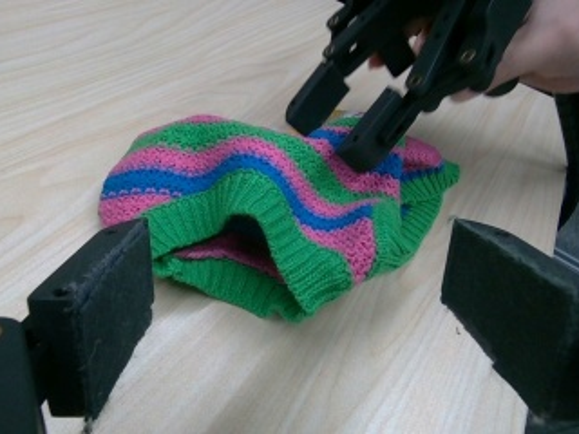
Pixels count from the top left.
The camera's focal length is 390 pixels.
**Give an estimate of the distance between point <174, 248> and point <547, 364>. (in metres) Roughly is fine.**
approx 0.14 m

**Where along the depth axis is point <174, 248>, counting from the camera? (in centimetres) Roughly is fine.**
Around 17 cm.

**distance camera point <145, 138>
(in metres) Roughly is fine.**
I'd estimate 0.20 m.

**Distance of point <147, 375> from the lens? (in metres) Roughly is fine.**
Roughly 0.15 m from the viewpoint.

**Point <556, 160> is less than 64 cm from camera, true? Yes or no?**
yes

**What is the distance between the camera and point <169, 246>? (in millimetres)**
Point <169, 246> sits about 166 mm away.

